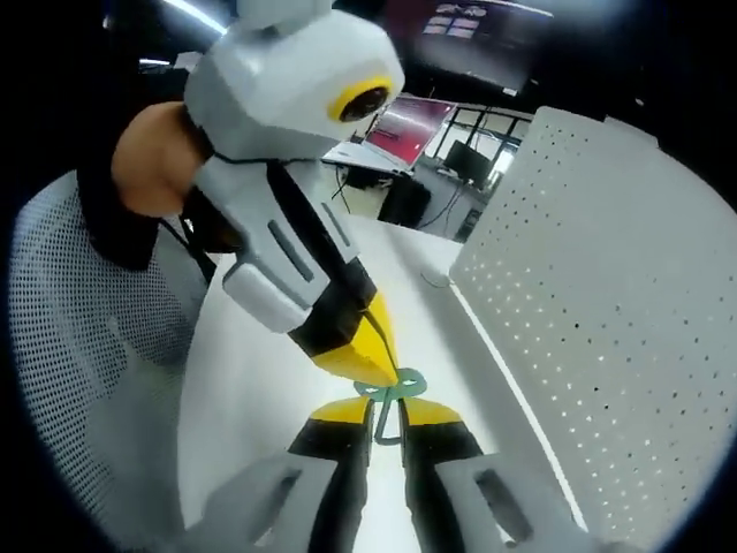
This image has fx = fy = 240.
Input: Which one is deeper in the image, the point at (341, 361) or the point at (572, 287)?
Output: the point at (572, 287)
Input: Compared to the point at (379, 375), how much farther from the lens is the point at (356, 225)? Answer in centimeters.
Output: roughly 38.9 cm
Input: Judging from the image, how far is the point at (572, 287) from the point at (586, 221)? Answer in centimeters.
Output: roughly 8.3 cm
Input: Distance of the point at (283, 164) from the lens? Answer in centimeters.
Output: roughly 9.4 cm
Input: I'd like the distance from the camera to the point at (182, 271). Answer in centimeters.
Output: roughly 19.2 cm
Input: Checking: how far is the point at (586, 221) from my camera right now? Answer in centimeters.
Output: roughly 21.0 cm
